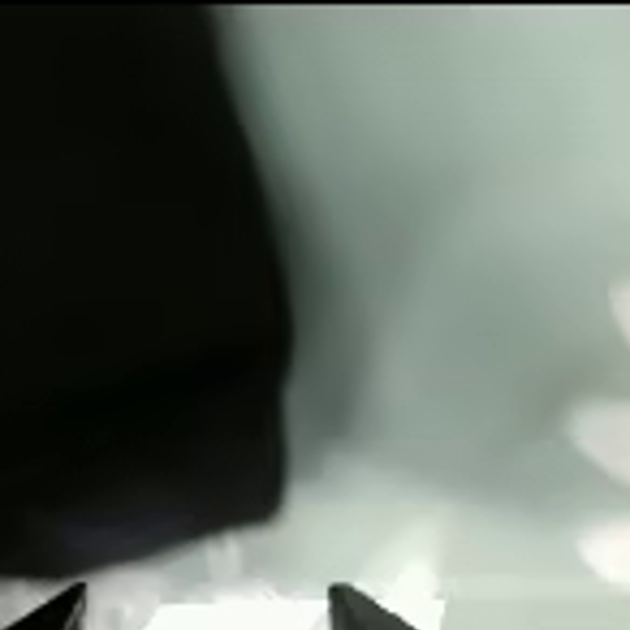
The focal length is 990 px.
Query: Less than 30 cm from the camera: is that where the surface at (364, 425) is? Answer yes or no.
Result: yes
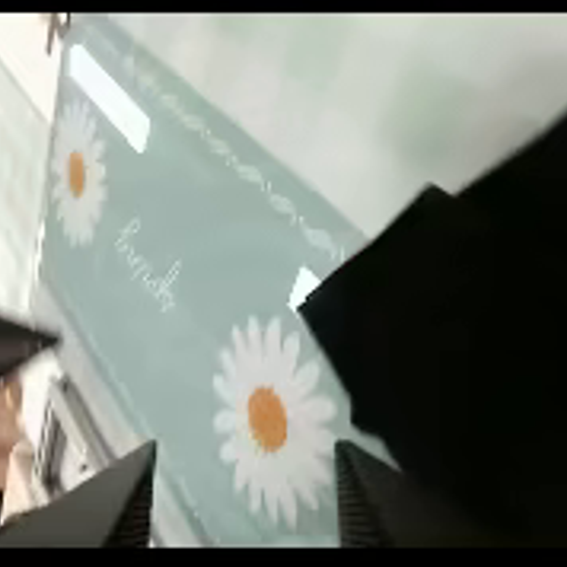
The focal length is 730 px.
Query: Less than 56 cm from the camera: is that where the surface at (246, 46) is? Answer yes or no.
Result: yes
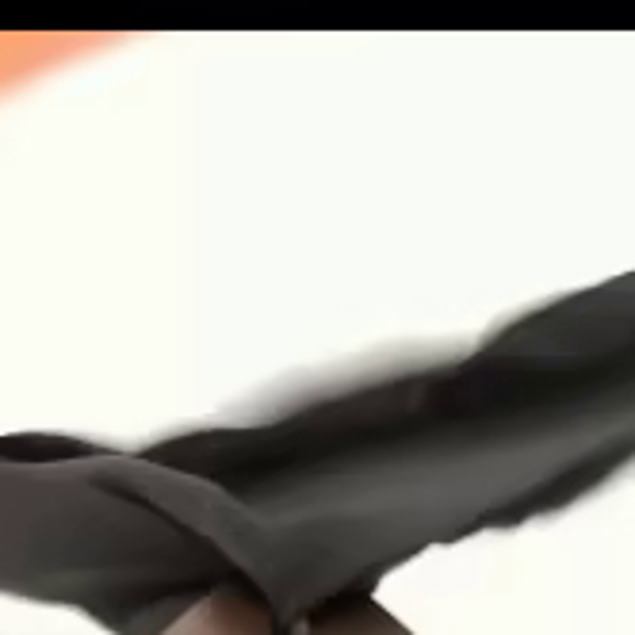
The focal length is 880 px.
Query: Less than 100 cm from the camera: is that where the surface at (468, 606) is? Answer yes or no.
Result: yes
